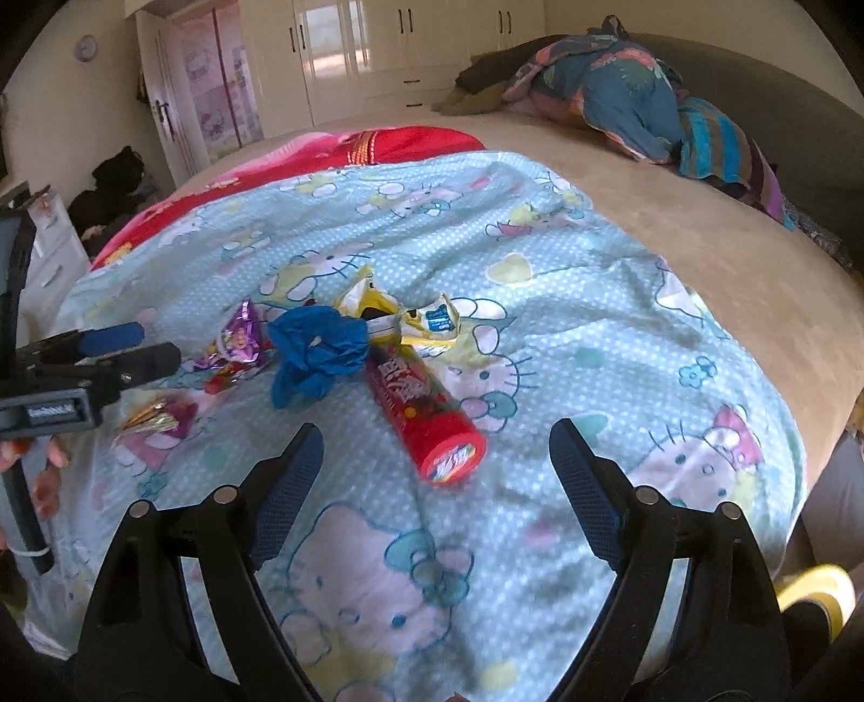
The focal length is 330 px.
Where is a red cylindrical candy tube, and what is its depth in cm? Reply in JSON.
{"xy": [439, 437], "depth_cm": 14.3}
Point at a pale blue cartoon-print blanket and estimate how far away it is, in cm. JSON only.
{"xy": [400, 588], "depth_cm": 12.1}
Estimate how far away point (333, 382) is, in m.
0.204
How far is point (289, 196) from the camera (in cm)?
41.5
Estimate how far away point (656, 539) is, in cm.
5.1
